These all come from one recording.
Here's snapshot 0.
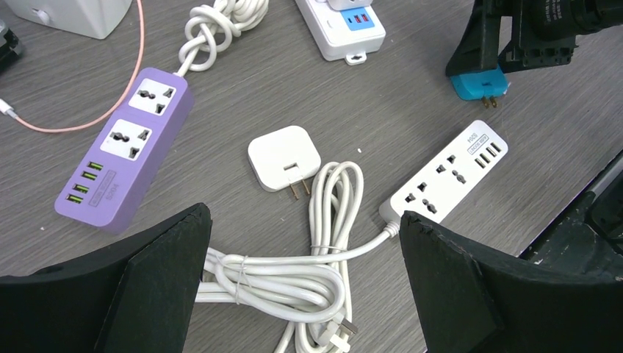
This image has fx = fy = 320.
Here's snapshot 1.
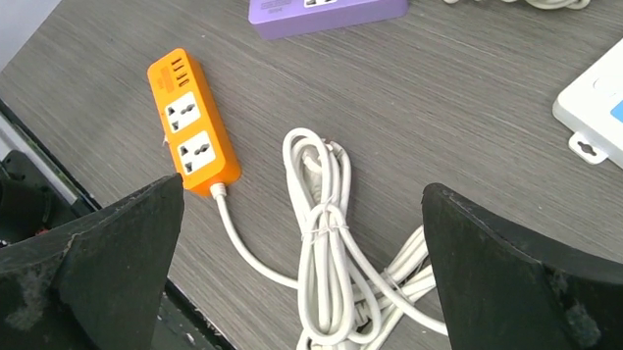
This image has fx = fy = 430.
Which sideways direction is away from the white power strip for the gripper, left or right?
Left
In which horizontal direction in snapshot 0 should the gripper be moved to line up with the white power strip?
Right
